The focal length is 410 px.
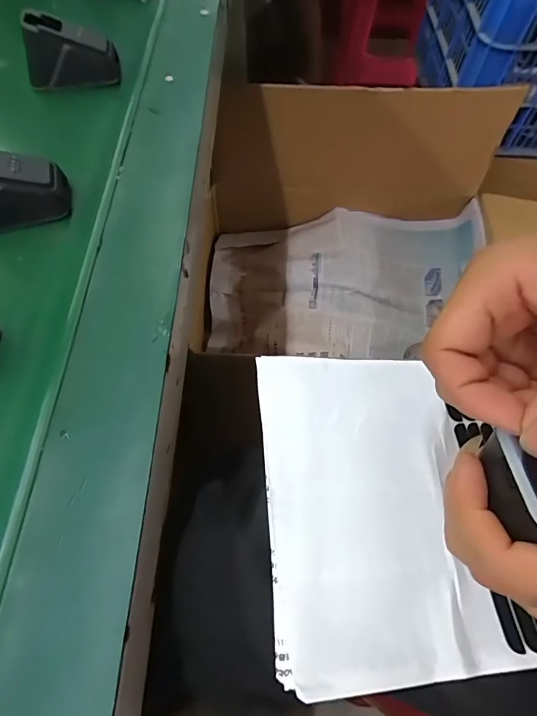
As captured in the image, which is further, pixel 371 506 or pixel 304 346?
pixel 304 346

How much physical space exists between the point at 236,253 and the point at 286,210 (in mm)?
138

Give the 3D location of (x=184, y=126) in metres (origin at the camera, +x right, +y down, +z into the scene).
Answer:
(-0.063, -0.172, 0.306)

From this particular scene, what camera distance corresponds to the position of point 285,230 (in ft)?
2.788

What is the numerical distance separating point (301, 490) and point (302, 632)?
6.3cm

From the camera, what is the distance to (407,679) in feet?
0.589

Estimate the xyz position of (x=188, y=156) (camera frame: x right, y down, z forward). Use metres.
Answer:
(-0.057, -0.143, 0.292)

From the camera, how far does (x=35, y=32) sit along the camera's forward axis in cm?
30.7

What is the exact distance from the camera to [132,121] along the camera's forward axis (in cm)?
32.4

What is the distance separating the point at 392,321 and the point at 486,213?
10.52 inches

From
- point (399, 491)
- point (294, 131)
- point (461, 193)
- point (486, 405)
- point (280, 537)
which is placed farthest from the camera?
point (461, 193)

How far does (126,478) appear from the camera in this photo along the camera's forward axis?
7.61 inches

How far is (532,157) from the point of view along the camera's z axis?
0.801 metres

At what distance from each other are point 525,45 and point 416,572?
803 mm

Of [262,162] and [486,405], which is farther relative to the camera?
[262,162]

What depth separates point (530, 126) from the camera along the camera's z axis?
75.3cm

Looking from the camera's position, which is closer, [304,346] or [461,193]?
[304,346]

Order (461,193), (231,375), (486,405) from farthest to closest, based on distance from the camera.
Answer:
(461,193) → (231,375) → (486,405)

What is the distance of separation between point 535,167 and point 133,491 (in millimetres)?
954

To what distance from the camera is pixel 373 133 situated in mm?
666

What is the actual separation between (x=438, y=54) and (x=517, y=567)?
100.3cm

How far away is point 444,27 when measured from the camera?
79.7 centimetres

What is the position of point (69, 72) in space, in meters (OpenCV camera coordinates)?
(-0.159, -0.227, 0.327)
